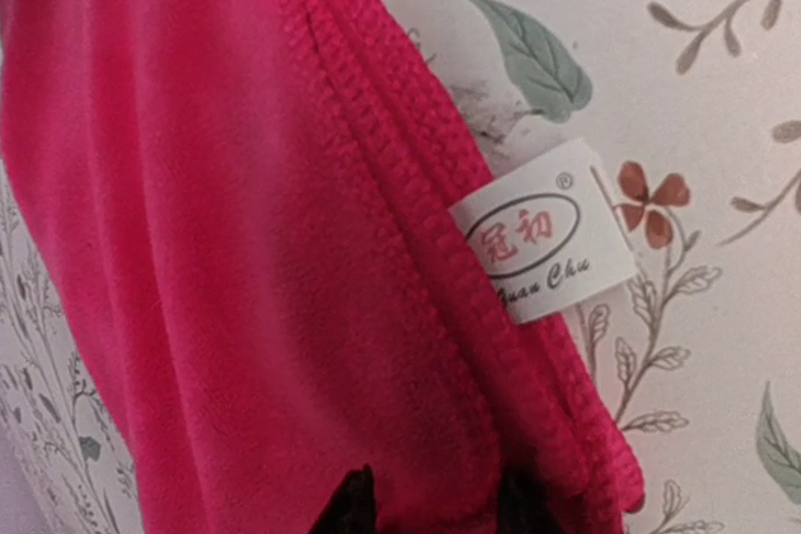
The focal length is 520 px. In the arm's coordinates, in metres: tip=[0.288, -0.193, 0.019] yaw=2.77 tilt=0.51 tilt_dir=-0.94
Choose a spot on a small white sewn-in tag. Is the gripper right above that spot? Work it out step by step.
Small white sewn-in tag: at (546, 236)
Spot straight below the gripper: (471, 446)
Error right in the image ≈ 0.016 m
Error up in the image ≈ 0.051 m
Image right, in the arm's axes = (cos(yaw), sin(yaw)) = (cos(2.77), sin(2.77)) = (-0.932, 0.363)
Image up, in the arm's axes = (-sin(yaw), cos(yaw)) = (-0.363, -0.932)
Move = error right × image right + error up × image up = 0.016 × (-0.932, 0.363) + 0.051 × (-0.363, -0.932) = (-0.033, -0.042) m
Goal = tip + move = (0.288, -0.193) + (-0.033, -0.042) = (0.255, -0.235) m
Length of the move = √((-0.033)² + (-0.042)²) = 0.053 m
Lined up (within 0.02 m)? 0.053 ≥ 0.02, so no
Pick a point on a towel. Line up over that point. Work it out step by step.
Towel: at (239, 159)
Spot straight below the gripper: (471, 446)
Error right in the image ≈ -0.049 m
Error up in the image ≈ 0.065 m
Image right, in the arm's axes = (cos(yaw), sin(yaw)) = (cos(2.77), sin(2.77)) = (-0.932, 0.363)
Image up, in the arm's axes = (-sin(yaw), cos(yaw)) = (-0.363, -0.932)
Move = error right × image right + error up × image up = -0.049 × (-0.932, 0.363) + 0.065 × (-0.363, -0.932) = (0.022, -0.078) m
Goal = tip + move = (0.288, -0.193) + (0.022, -0.078) = (0.310, -0.271) m
Length of the move = √(0.022² + (-0.078)²) = 0.081 m
Already lined up (within 0.02 m)? 0.081 ≥ 0.02, so no
